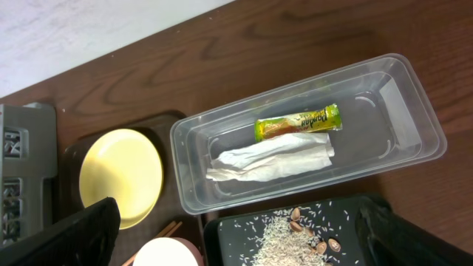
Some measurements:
To line the gripper up with the chopstick at <170, 229>, it should move 5 in left and 10 in down.
Measured sideways from the fingers, the position of the yellow plate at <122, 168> is 9 in left.
The distance separating the yellow-green snack wrapper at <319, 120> from the fingertips is 12 in.
The gripper's remaining advance to be level with the yellow plate is 13 in.
In the pointing direction, the distance still to close between the jaws and the chopstick at <170, 229> is 9 in.
